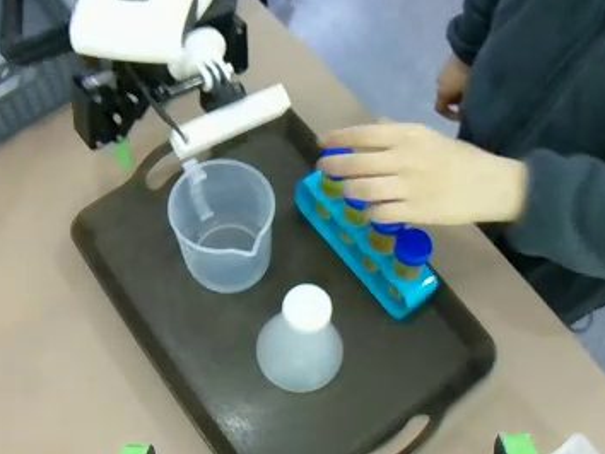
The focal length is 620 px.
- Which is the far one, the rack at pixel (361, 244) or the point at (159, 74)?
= rack at pixel (361, 244)
